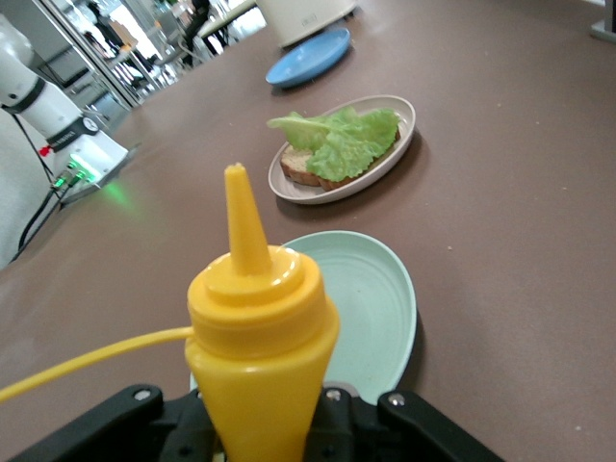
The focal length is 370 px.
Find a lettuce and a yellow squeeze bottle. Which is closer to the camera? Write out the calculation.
Lettuce: at (345, 140), depth ≈ 42.7 cm
Yellow squeeze bottle: at (266, 322), depth ≈ 8.8 cm
Comparison: 8.8 < 42.7
Answer: yellow squeeze bottle
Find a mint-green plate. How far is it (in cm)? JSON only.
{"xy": [369, 284], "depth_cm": 31.1}
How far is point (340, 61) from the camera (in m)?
0.750
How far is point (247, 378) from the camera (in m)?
0.089
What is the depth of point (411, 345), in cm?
23.7
